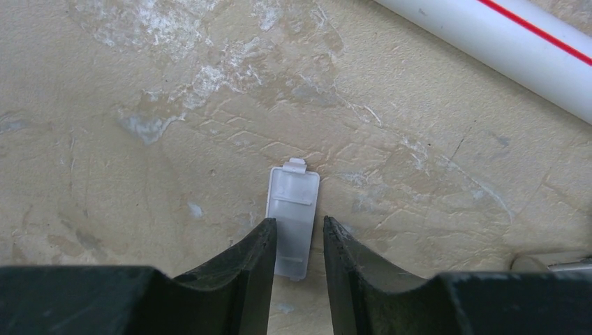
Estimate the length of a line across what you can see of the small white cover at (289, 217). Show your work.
Actual size ≈ 6.0 cm
Edges: (282, 275), (297, 159)
Size in the image = √((297 - 282)² + (275 - 159)²) = 117 px
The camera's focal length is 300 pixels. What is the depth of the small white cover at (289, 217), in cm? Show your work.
Distance = focal length × actual size / size in the image = 300 × 6.0 / 117 = 15.4 cm
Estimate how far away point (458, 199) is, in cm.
14.9
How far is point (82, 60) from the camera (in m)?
0.141
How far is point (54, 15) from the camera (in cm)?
13.7
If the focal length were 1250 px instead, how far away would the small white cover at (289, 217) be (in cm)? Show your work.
Distance = focal length × actual size / size in the image = 1250 × 6.0 / 117 = 64.1 cm
